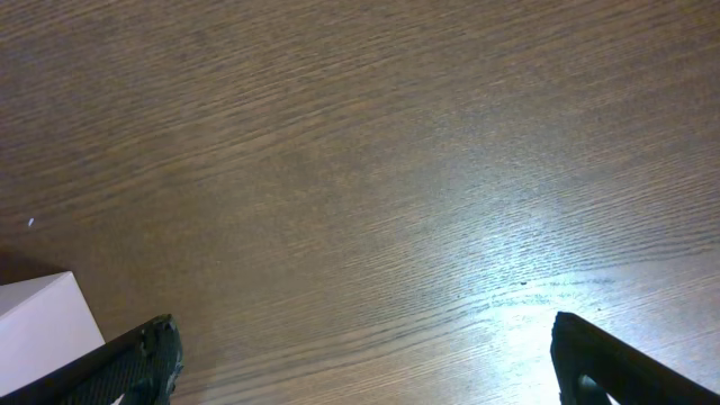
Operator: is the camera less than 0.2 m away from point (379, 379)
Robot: no
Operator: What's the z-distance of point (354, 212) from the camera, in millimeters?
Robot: Maybe 243 mm.
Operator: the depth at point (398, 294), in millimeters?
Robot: Depth: 262 mm.
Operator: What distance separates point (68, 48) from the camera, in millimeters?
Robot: 204 mm or so.
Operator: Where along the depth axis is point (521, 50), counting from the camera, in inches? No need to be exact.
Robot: It's roughly 9 in from the lens.
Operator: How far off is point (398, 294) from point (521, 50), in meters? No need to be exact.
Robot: 0.18 m or so.
